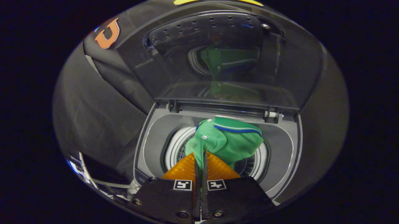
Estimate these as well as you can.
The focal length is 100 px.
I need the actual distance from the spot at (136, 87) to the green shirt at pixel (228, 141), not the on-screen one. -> roughly 84.8 cm
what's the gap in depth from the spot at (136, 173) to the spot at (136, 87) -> Looks like 49.1 cm.
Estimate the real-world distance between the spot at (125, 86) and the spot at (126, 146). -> ~76.6 cm
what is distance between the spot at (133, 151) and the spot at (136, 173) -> It's about 106.2 cm.
